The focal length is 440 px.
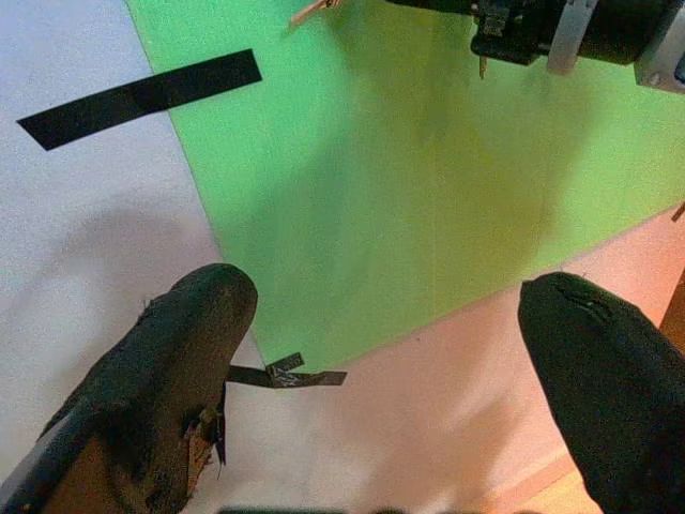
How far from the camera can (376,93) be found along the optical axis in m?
0.26

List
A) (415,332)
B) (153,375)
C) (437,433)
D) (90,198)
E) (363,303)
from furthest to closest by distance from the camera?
(437,433) → (415,332) → (363,303) → (90,198) → (153,375)

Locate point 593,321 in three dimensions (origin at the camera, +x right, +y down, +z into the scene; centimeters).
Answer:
(4.2, 1.1, 7.4)

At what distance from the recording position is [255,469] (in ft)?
1.31

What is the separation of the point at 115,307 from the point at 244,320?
0.20 m

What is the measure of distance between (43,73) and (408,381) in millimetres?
372

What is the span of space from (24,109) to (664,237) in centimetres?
62.5

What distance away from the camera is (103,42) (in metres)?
0.19

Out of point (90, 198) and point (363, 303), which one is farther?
point (363, 303)

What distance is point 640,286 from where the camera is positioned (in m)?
0.56

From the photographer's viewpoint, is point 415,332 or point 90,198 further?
point 415,332

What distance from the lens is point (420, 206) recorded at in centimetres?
32.2

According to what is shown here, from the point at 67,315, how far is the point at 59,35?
14.6cm

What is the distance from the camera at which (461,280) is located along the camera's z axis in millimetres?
387

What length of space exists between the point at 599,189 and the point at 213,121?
1.185 feet

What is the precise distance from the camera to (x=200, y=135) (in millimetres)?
231

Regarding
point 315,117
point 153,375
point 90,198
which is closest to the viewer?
point 153,375

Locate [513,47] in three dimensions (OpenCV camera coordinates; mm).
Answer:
(69, -87, 180)

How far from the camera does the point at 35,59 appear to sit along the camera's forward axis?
0.18 metres

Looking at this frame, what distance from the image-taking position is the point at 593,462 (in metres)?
0.07

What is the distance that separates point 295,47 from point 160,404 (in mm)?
212

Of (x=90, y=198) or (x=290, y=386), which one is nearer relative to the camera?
(x=90, y=198)

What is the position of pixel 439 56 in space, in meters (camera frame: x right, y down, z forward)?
(0.057, -0.122, 0.264)
